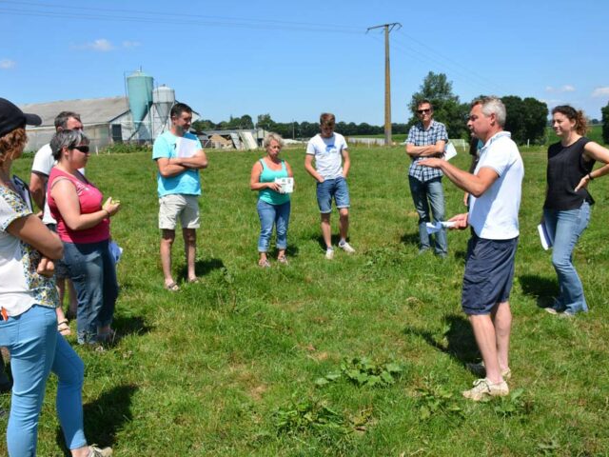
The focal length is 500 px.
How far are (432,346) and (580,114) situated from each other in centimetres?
305

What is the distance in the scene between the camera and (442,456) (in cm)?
333

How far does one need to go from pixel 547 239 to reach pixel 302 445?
4011 millimetres

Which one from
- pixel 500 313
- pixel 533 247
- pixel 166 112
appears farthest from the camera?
pixel 166 112

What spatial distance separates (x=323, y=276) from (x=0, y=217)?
4.77 metres

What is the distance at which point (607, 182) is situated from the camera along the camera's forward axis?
48.9 feet

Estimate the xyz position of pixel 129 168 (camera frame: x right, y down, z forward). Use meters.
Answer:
(-6.35, -2.16, 18.25)

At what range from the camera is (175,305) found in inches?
230

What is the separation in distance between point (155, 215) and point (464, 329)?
25.1 ft

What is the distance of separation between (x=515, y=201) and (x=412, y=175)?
12.8 ft

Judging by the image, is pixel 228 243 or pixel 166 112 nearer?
pixel 228 243

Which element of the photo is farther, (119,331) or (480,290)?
(119,331)

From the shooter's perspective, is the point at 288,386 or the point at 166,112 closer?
the point at 288,386

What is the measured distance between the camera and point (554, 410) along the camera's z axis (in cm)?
376

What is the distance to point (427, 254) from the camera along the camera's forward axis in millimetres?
7621

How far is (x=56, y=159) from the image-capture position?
13.2ft

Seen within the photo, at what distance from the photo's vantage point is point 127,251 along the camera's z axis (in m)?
8.09

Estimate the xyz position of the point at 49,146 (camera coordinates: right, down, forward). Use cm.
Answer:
(-238, -77, 467)

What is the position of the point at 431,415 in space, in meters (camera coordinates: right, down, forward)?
(0.94, 1.38, 3.71)

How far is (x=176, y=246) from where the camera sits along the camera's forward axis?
8383 mm

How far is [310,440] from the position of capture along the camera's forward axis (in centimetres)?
348

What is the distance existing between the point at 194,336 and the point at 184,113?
267 centimetres

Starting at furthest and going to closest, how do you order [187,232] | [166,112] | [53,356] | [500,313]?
[166,112] → [187,232] → [500,313] → [53,356]
